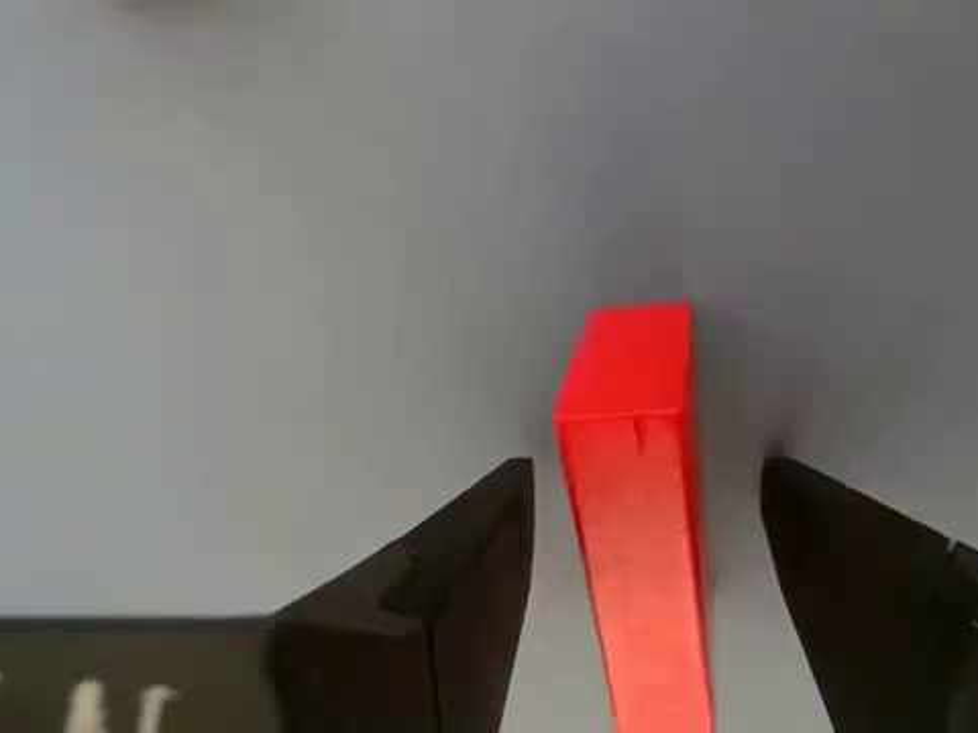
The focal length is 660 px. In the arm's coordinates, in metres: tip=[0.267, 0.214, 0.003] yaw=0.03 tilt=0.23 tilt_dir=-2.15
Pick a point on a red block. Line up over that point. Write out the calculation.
Red block: at (634, 508)
Where the gripper would land: (651, 481)
Gap right in the image ≈ -0.002 m
Gap up in the image ≈ 0.014 m (measured in the arm's xy plane; from this camera angle, the point appears below the landing spot)
Image right, in the arm's axes = (cos(yaw), sin(yaw)) = (cos(0.03), sin(0.03)) = (1.000, 0.030)
Image up, in the arm's axes = (-sin(yaw), cos(yaw)) = (-0.030, 1.000)
Move = gap right × image right + gap up × image up = -0.002 × (1.000, 0.030) + 0.014 × (-0.030, 1.000) = (-0.002, 0.014) m
New position = tip + move = (0.267, 0.214) + (-0.002, 0.014) = (0.265, 0.228) m
Distance to move = √((-0.002)² + 0.014²) = 0.014 m
Lined up before the move (within 0.02 m)? 0.014 < 0.02, so yes
